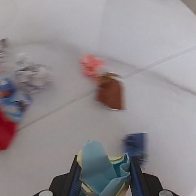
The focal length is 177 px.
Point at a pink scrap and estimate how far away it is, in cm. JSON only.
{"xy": [91, 64], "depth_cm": 30.1}
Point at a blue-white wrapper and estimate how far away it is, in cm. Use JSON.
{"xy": [4, 92], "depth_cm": 23.2}
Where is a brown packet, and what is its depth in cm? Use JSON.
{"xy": [111, 93], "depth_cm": 28.5}
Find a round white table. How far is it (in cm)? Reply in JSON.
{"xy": [180, 29], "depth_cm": 44.4}
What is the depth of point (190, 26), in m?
0.470
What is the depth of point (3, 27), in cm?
34.6
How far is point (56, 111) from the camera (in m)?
0.273
